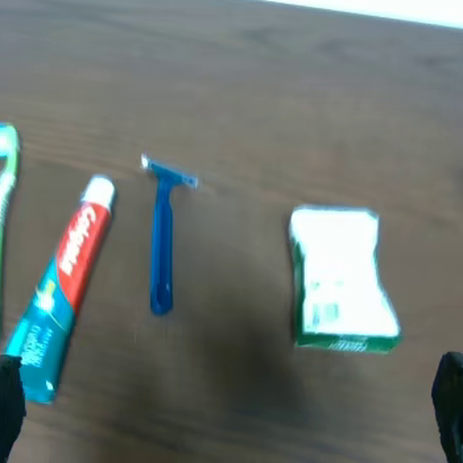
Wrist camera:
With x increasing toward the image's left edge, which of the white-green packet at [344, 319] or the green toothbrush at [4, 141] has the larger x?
the green toothbrush

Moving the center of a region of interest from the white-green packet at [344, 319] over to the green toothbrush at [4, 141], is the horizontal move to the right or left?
left

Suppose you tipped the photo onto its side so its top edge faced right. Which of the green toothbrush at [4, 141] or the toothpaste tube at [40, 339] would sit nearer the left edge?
the toothpaste tube

